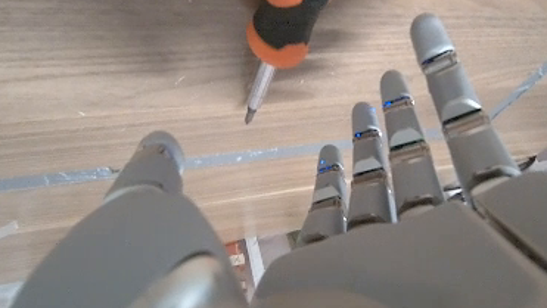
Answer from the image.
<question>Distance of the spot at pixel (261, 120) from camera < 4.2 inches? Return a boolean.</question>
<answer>False</answer>
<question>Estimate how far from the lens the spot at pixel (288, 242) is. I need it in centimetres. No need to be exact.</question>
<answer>The camera is 55 centimetres from the spot at pixel (288, 242).</answer>
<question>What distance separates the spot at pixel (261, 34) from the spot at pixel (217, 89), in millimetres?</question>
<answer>Approximately 70 millimetres.</answer>
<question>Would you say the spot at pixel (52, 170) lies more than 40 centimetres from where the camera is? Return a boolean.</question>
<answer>False</answer>
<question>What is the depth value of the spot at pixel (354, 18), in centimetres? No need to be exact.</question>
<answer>Roughly 19 centimetres from the viewpoint.</answer>
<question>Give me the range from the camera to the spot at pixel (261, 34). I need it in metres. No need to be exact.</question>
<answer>Looks like 0.16 metres.</answer>
